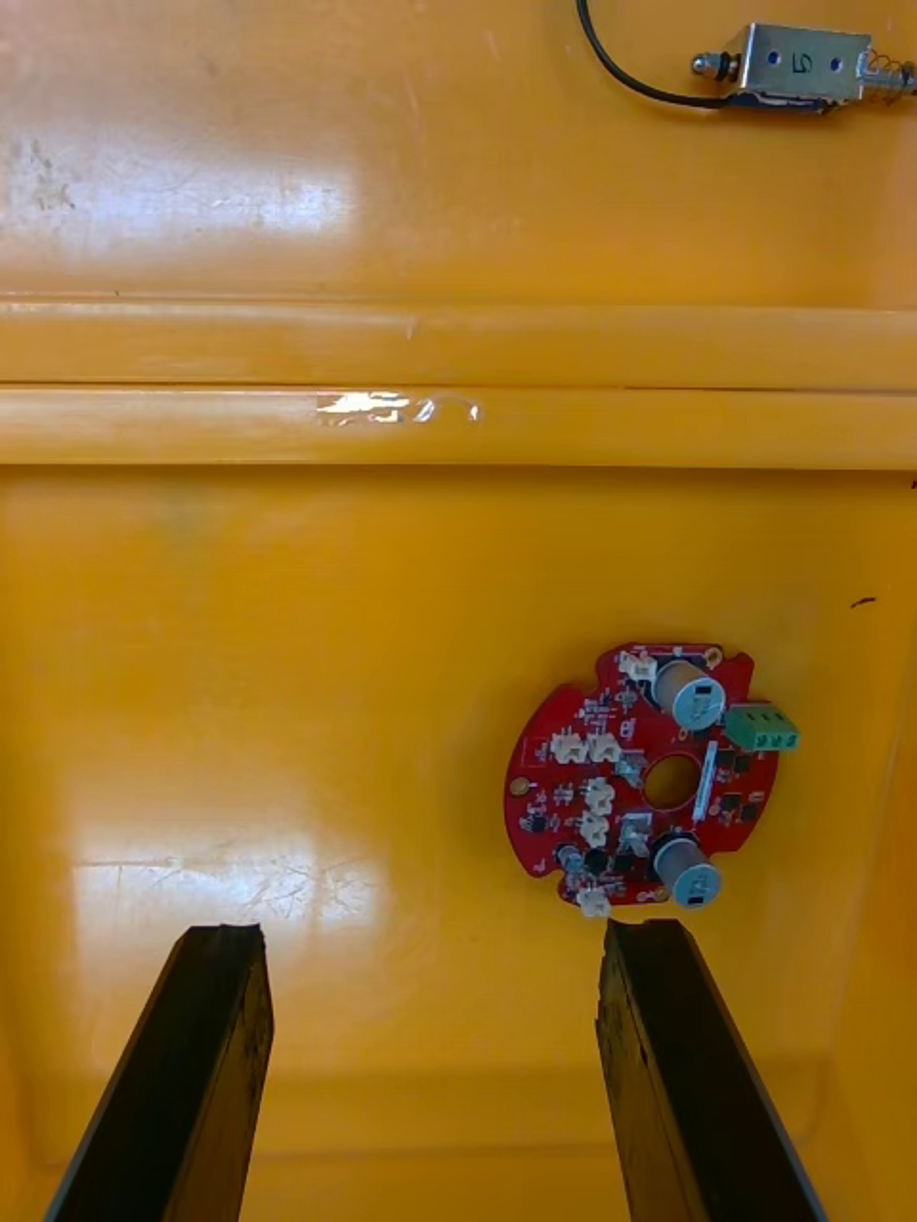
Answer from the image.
Prompt: Direction check: does moving the silver cylindrical component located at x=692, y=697 to the red circuit board located at x=545, y=808 mean going left or right in the image?
Response: left

Prompt: From this view, does the silver cylindrical component appear narrower than 4 centimeters?
Response: yes

